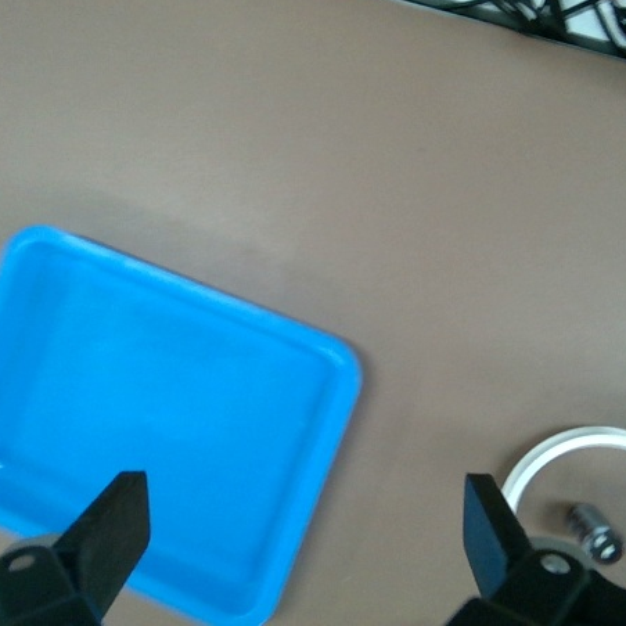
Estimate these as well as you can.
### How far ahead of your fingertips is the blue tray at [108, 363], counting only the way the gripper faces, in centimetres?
31.9 centimetres ahead.

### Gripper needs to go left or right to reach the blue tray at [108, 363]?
From what I can see, left.

